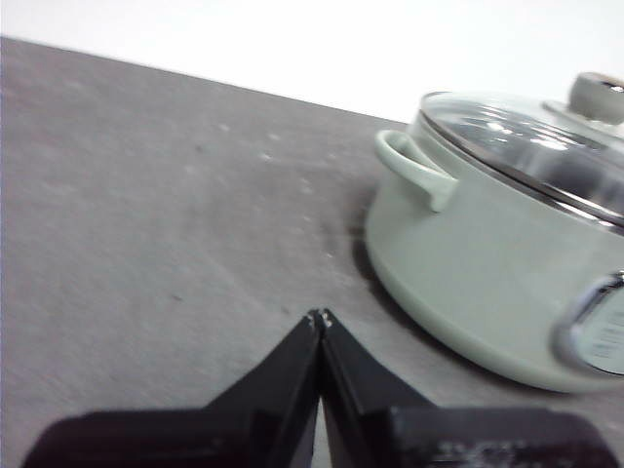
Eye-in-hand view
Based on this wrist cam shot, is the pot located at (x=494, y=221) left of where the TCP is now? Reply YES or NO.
NO.
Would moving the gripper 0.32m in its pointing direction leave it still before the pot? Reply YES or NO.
NO.
